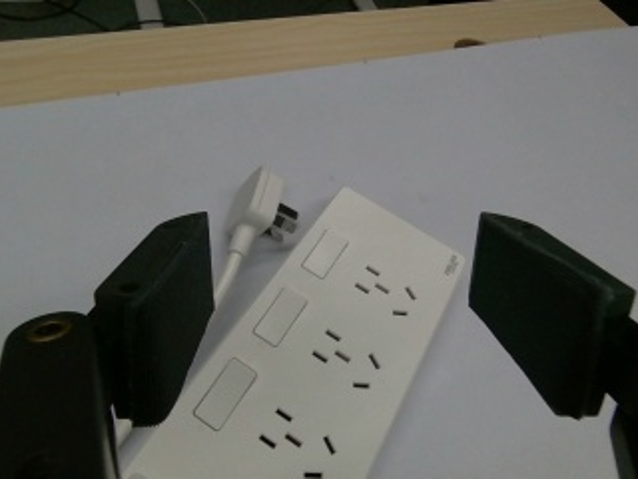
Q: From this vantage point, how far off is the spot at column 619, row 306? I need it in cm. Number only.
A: 6.8
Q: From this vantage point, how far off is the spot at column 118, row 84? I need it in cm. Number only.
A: 33.4
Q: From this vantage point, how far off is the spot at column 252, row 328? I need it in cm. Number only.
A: 20.7
